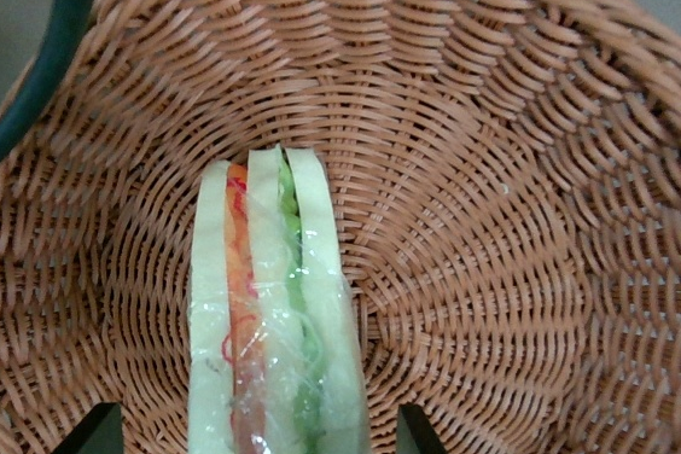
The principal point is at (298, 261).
Input: Give the sandwich's location relative to the fingertip point as (x, y, z) in metres; axes follow the camera with x right, y down, z forward.
Output: (0.006, -0.020, -0.034)
Input: hey, could you tell me where the basket weave is compared to the gripper's fingertips? i'd like x, y, z in metres, with the camera's axes being x right, y down, z forward.
Output: (0.091, -0.060, 0.029)
